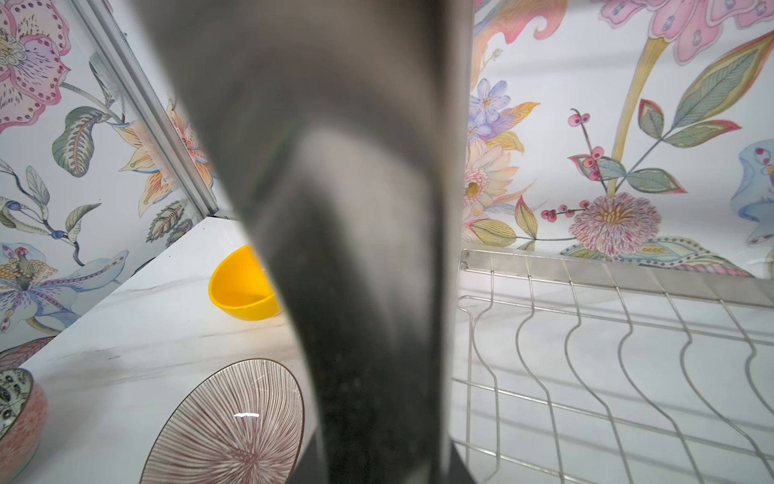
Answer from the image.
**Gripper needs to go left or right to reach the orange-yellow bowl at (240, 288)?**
Left.

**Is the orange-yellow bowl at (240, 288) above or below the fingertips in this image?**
Above.

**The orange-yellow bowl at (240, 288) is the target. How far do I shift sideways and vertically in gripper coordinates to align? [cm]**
Left by 17.6 centimeters; down by 13.7 centimeters.

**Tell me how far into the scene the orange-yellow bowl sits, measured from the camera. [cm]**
35.5 centimeters.

